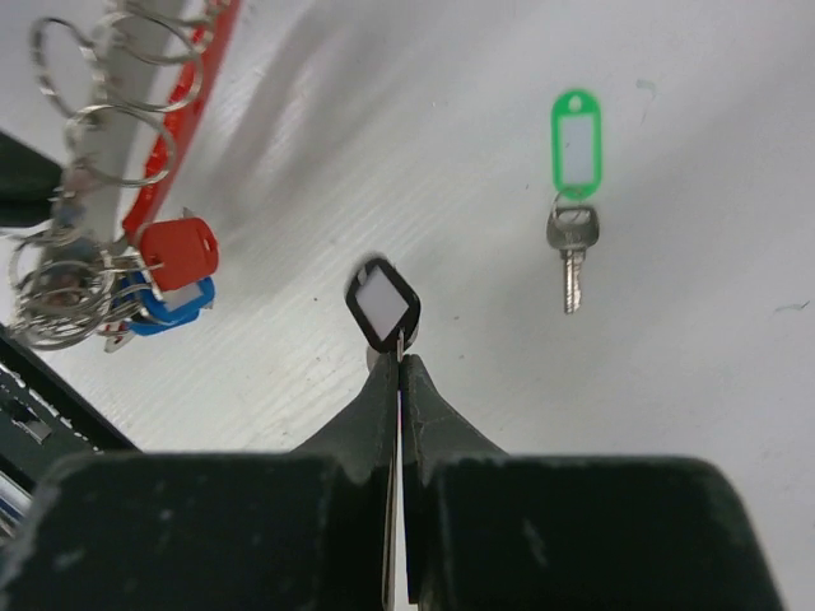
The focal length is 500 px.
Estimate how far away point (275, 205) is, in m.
0.23
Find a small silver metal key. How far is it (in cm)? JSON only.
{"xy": [573, 228], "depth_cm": 23.6}
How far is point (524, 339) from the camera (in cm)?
24.9
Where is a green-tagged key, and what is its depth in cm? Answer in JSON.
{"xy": [576, 111], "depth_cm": 22.4}
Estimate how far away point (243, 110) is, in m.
0.22
